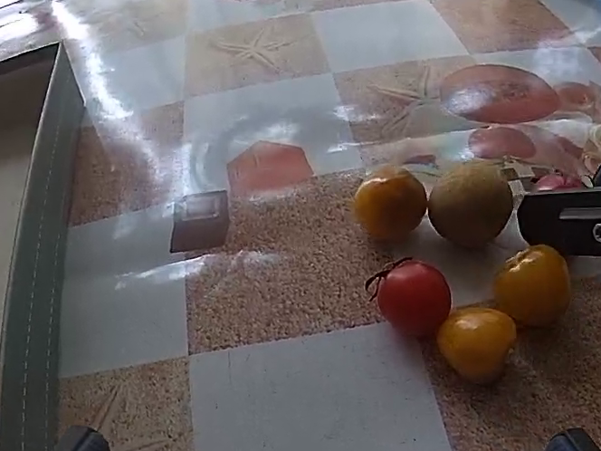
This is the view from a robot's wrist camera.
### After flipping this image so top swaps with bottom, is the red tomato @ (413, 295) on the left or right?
Right

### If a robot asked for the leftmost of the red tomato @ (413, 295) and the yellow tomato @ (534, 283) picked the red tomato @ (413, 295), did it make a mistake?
No

